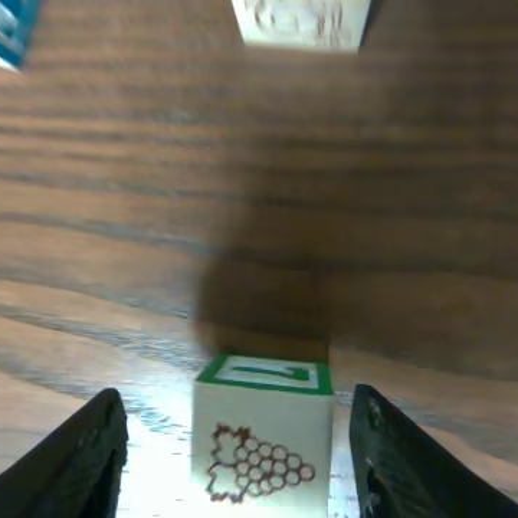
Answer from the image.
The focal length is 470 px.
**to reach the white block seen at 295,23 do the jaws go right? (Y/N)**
Y.

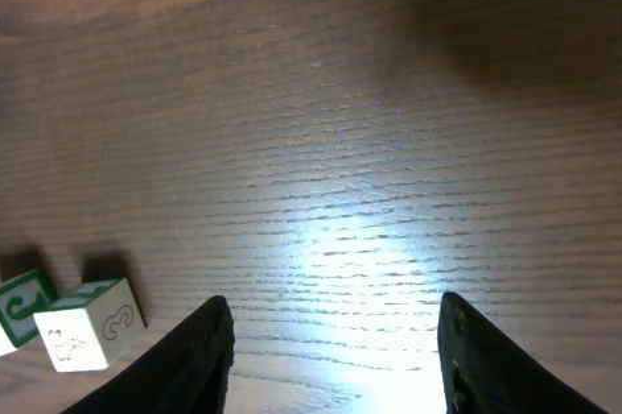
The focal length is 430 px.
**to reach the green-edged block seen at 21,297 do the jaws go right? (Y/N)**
N.

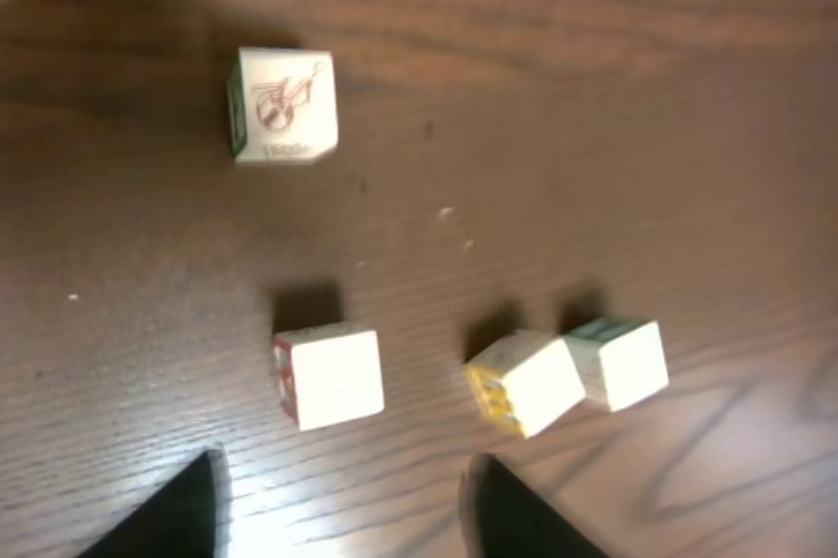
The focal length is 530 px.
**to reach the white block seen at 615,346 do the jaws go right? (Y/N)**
Y.

